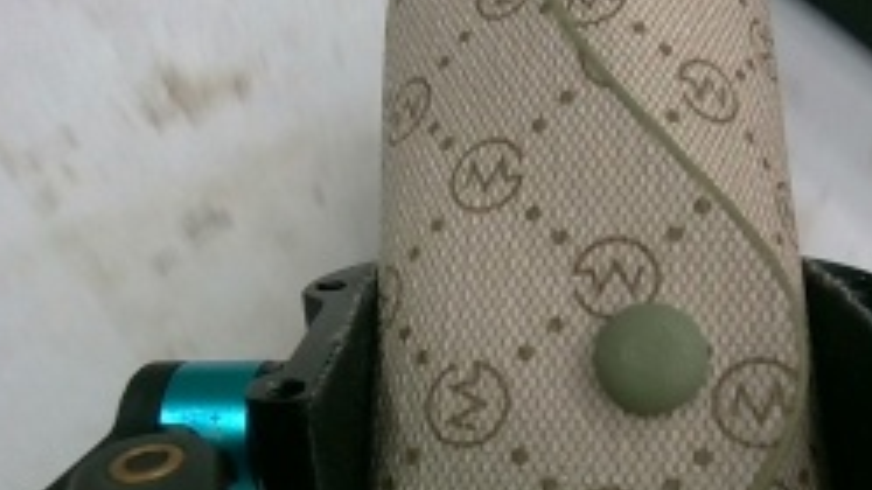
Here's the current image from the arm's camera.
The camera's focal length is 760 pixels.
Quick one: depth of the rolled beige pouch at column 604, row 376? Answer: Around 8.1 centimeters
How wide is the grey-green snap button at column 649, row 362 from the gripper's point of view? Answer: Around 1.2 centimeters
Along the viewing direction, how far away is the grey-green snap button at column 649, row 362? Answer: Around 7.9 centimeters
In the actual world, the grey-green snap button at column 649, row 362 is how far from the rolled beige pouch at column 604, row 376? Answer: Around 0.5 centimeters
